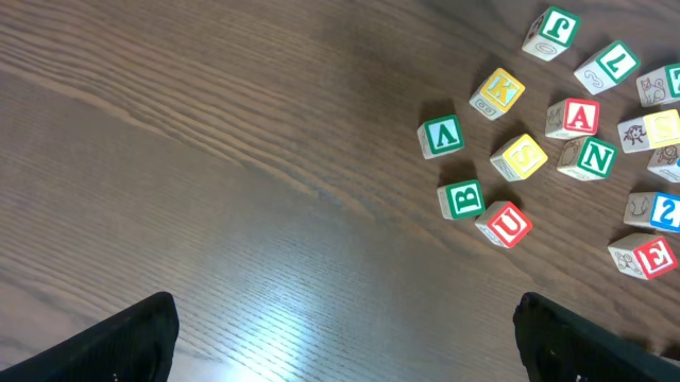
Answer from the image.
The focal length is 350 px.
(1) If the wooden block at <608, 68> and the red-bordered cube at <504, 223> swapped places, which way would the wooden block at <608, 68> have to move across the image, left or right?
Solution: left
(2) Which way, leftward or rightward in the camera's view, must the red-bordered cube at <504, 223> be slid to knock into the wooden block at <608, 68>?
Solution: rightward
